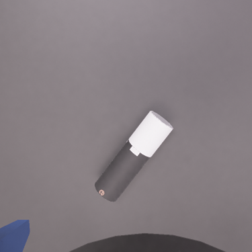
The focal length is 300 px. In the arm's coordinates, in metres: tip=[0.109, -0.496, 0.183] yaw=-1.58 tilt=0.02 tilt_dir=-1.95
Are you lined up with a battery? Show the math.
Battery: pixel (133, 156)
Going straight down, the gripper lands at: (141, 153)
Gap right in the image: about -0.006 m
Gap up in the image: about -0.002 m
Image right, in the arm's axes = (cos(yaw), sin(yaw)) = (cos(-1.58), sin(-1.58)) = (-0.009, -1.000)
Image up, in the arm's axes = (-sin(yaw), cos(yaw)) = (1.000, -0.009)
Move = gap right * image right + gap up * image up = -0.006 * (-0.009, -1.000) + (-0.002) * (1.000, -0.009) = (-0.002, 0.006) m
Goal = tip + move = (0.109, -0.496) + (-0.002, 0.006) = (0.107, -0.490) m
Distance to move = sqrt((-0.002)^2 + 0.006^2) = 0.006 m
Lined up (within 0.02 m)? 0.006 < 0.02, so yes
